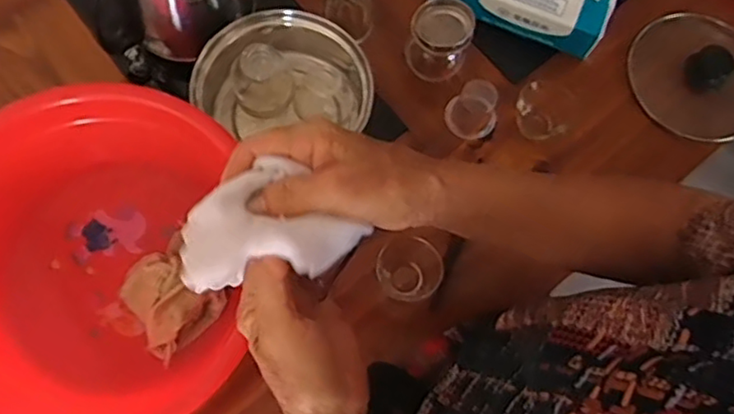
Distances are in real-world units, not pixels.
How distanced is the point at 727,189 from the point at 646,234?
4.139 feet

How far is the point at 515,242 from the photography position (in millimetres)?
402

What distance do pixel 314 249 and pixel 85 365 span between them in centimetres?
34.3

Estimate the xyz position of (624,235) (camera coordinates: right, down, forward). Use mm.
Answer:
(157, 18, 397)

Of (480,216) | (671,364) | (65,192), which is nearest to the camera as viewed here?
(671,364)

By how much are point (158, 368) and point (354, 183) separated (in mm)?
330

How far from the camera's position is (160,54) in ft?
2.179

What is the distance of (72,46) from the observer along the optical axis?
0.667m

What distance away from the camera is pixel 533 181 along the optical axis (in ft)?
1.268

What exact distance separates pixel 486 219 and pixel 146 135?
359 mm

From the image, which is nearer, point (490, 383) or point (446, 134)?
point (490, 383)

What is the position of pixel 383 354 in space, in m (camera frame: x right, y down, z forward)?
(0.016, 0.150, 0.656)

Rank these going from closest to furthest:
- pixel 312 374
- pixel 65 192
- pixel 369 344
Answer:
pixel 312 374
pixel 65 192
pixel 369 344

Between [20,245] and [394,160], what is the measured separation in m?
0.400

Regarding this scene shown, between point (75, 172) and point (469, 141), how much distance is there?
387 mm

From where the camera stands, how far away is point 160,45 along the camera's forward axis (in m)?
0.661

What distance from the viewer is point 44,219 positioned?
1.951ft

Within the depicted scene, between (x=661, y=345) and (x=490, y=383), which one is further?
(x=490, y=383)

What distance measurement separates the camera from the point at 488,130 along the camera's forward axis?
0.684 m

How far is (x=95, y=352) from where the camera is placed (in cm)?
57.9

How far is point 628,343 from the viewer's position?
31.1 centimetres

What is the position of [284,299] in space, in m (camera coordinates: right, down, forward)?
(-0.044, 0.049, 0.345)

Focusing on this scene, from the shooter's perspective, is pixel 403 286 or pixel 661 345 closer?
pixel 661 345
